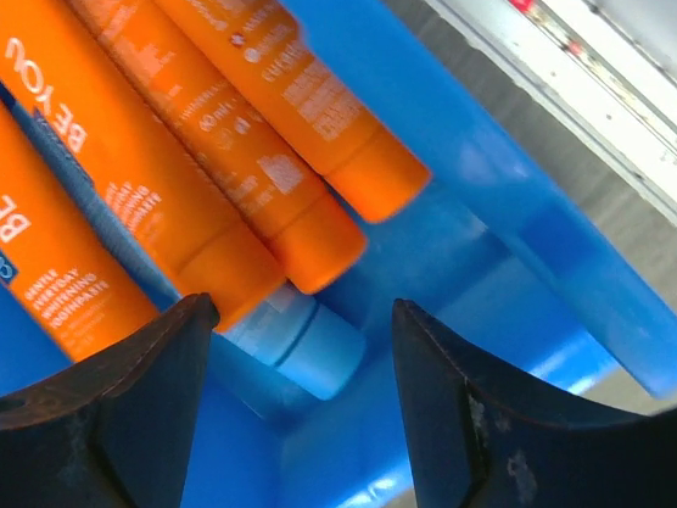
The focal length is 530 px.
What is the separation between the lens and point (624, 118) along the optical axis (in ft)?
0.744

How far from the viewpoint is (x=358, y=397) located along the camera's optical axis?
20.2 cm

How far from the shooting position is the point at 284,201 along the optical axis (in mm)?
161

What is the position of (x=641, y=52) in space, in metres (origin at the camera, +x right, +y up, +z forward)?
(0.122, 0.081, 0.217)

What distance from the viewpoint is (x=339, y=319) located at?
7.45 inches

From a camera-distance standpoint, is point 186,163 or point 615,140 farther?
point 615,140

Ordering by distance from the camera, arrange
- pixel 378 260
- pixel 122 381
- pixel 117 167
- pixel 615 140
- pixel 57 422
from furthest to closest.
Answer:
pixel 615 140
pixel 378 260
pixel 117 167
pixel 122 381
pixel 57 422

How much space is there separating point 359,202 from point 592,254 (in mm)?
91

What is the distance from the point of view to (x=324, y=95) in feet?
0.487

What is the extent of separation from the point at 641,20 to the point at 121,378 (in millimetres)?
229

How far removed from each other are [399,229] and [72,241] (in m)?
0.110

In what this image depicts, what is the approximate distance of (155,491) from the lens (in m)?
0.096

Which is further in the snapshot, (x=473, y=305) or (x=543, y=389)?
(x=473, y=305)

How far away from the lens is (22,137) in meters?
0.167

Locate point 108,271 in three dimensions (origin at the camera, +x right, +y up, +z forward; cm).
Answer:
(-7.4, -0.5, 16.4)

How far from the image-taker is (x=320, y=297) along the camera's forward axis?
0.655 ft

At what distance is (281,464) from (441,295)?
9.1cm

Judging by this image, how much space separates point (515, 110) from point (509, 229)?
0.113m

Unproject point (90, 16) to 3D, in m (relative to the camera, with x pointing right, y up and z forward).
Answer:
(-0.076, 0.073, 0.155)

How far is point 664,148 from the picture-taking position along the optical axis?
0.230 m

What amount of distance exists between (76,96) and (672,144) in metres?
0.233

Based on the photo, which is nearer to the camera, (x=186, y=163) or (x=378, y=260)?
(x=186, y=163)

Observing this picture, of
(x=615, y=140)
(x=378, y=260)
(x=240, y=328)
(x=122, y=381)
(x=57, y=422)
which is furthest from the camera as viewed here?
(x=615, y=140)
